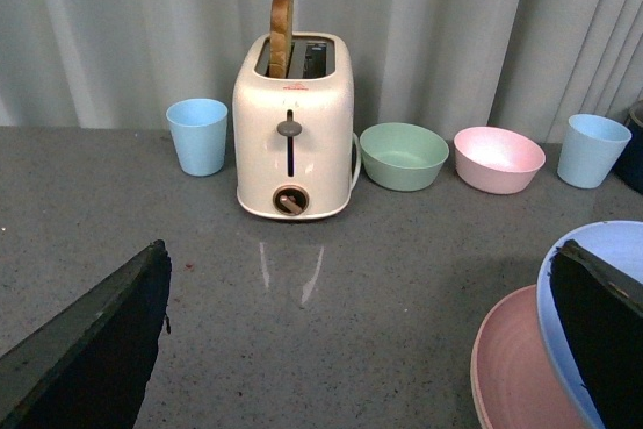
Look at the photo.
required lateral move for the pink plate at (515, 364)	right
wrist-cam vertical offset from the gripper axis to the blue plate at (631, 259)	down 17.1cm
the blue plate at (631, 259) sideways distance from gripper	right 23.1cm
